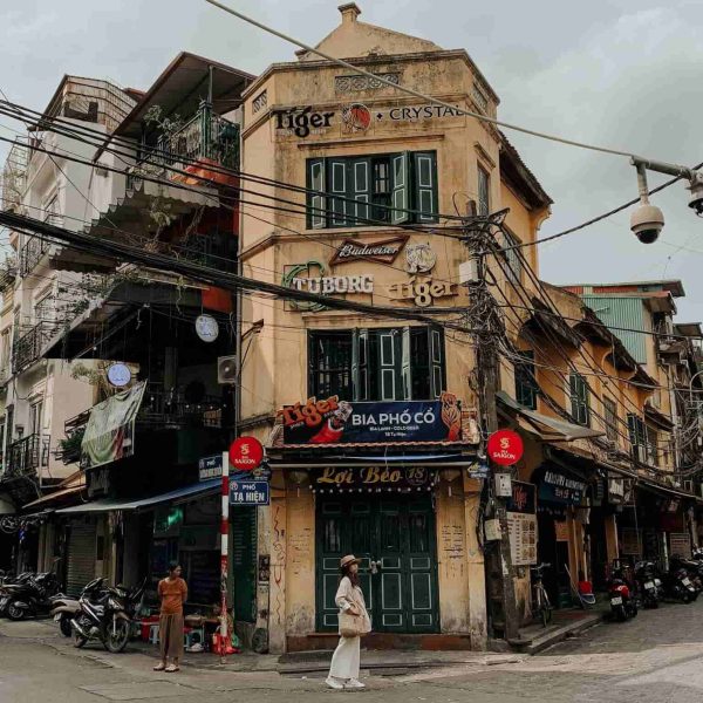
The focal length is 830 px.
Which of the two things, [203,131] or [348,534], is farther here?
[203,131]

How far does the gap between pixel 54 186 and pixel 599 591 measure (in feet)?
74.0

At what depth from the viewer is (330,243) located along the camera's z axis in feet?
52.5

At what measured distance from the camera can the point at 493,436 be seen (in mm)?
14359

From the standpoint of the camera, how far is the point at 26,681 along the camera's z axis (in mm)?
11703

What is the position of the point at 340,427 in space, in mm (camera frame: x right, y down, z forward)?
(-200, 1357, 14844)

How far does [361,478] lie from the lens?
587 inches

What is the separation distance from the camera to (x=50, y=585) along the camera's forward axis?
24.0m

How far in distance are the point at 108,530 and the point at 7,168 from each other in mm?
15371

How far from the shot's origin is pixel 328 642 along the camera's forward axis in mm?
14453

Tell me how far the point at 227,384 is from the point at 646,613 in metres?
11.5

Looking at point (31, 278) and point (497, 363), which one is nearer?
point (497, 363)

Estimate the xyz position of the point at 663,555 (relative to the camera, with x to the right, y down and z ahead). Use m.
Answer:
(12.57, 8.23, 33.28)

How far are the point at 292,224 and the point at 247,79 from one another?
534cm

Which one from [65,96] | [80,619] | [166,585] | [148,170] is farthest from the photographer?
[65,96]

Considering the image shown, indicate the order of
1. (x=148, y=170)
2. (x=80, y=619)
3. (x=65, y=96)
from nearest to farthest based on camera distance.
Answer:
(x=80, y=619) < (x=148, y=170) < (x=65, y=96)

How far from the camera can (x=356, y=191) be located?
16.1m

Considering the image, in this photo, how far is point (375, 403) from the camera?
14.9 metres

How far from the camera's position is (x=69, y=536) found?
2655cm

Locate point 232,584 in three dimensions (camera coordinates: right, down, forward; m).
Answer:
(-2.30, 4.49, 15.97)

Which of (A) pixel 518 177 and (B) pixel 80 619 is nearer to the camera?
(B) pixel 80 619

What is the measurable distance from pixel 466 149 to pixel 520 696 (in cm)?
1010

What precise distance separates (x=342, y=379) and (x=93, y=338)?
26.5 ft
